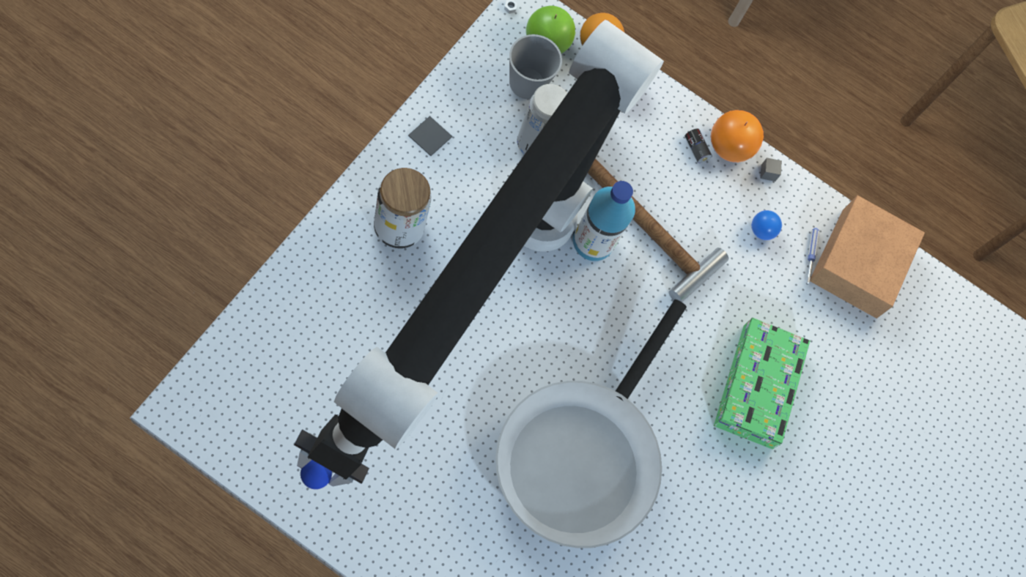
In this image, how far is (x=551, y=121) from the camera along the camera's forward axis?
1.447 m

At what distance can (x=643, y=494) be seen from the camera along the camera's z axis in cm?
172.8

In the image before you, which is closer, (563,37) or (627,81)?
(627,81)

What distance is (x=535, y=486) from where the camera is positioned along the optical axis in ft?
5.669

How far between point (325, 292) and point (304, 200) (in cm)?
94.5

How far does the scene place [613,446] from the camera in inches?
69.58

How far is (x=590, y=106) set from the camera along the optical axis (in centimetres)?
144.3

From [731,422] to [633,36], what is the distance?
145.9 cm

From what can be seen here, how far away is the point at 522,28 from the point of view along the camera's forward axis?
1996mm

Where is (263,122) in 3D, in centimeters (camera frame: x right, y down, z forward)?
(-56.5, -37.6, 273.9)

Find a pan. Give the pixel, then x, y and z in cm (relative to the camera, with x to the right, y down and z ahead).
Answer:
[583, 456], at (10.3, 24.4, 175.5)

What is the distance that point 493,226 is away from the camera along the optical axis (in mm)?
1392

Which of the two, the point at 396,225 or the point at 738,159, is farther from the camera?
the point at 738,159

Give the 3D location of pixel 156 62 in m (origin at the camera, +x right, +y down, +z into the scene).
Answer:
(-0.809, -0.513, 2.748)

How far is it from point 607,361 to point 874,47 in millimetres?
1653

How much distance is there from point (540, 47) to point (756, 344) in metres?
0.577

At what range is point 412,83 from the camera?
9.300 feet

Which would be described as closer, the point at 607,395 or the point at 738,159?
the point at 607,395
